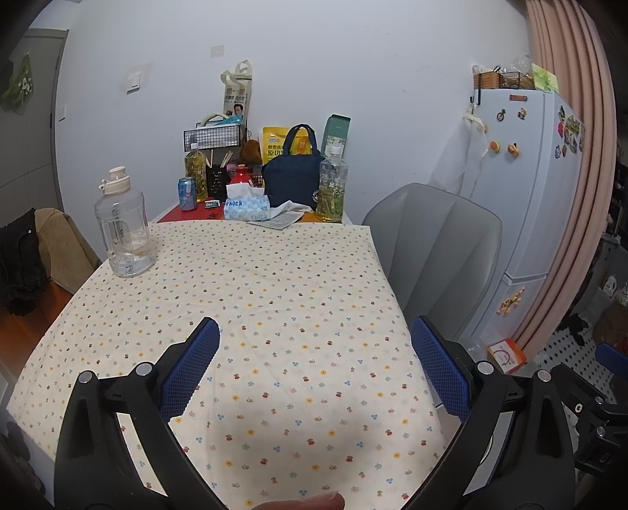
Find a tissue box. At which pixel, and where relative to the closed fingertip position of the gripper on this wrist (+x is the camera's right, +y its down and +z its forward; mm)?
[247, 208], offset (-193, -160, 552)

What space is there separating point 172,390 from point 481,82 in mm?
1513

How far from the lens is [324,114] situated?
0.97m

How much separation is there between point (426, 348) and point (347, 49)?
1.22 meters

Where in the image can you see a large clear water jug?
[124,232]

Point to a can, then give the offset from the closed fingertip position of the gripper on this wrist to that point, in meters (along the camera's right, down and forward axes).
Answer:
(187, 193), offset (-0.437, -0.235, 0.611)

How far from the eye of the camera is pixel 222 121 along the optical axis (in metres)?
0.87

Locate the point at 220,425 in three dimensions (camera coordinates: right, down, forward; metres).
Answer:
(-0.106, 0.196, 0.206)

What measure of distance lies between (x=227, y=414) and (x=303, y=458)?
0.10 meters

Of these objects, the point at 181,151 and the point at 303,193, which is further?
the point at 181,151

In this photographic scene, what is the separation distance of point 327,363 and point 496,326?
117.2 centimetres

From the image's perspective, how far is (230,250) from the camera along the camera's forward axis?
0.55 m

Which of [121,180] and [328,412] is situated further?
[121,180]

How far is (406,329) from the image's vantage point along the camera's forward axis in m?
0.37

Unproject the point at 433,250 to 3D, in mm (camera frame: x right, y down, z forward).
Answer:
(370, -3, 686)

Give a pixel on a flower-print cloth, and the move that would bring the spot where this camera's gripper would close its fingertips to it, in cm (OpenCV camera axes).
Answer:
[267,298], offset (-8.1, 4.8, 28.3)

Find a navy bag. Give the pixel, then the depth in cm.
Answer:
(294, 173), 76.2 cm

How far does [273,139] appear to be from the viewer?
86.2 cm

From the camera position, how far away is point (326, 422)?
226 mm

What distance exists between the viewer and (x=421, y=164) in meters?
1.11

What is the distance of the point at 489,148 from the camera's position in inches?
34.01

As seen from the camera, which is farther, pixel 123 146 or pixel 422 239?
pixel 123 146
